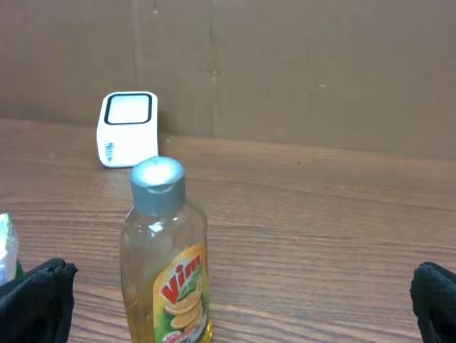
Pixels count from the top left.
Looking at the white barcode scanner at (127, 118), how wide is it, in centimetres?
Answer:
roughly 8.8 cm
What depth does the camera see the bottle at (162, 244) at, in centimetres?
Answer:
roughly 19.8 cm
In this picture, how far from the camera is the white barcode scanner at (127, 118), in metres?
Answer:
roughly 0.533 m
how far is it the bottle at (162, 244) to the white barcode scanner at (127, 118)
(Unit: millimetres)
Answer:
roughly 381 mm
